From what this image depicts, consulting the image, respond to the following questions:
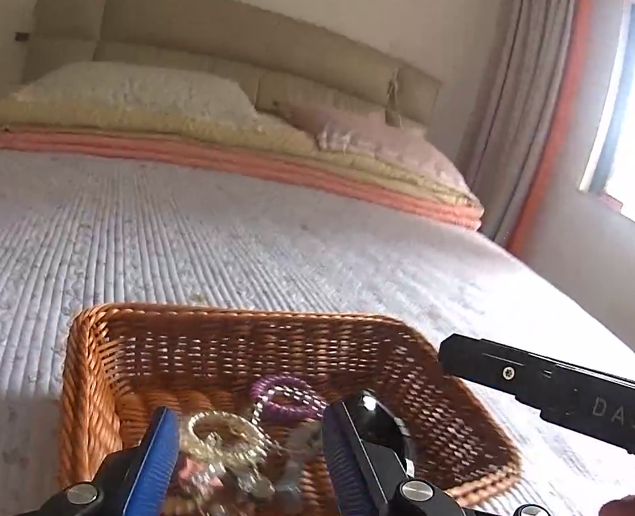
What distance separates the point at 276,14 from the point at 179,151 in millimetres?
927

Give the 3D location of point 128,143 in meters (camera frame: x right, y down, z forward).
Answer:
(-0.464, -0.304, 0.928)

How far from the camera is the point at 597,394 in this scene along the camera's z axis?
10.7 cm

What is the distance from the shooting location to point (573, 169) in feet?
5.681

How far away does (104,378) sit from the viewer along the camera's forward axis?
0.224m

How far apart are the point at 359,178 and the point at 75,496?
4.107 ft

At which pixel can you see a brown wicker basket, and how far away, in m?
(450,406), 0.298 m

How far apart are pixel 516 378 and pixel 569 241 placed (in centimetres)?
195.2

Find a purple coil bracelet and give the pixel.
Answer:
[286, 389]

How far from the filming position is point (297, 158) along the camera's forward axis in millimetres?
1163

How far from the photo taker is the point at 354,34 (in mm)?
1779

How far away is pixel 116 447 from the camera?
0.193 m

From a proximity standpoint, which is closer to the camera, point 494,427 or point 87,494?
point 87,494

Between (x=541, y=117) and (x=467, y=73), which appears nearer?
(x=541, y=117)

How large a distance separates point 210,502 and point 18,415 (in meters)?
0.144

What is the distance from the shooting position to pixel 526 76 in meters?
1.876

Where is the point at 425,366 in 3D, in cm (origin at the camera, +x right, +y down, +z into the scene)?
(9.4, 8.9, 33.0)

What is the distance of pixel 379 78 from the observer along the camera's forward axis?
69.89 inches

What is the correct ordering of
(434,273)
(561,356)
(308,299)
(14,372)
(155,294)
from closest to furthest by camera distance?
(14,372) → (155,294) → (308,299) → (561,356) → (434,273)
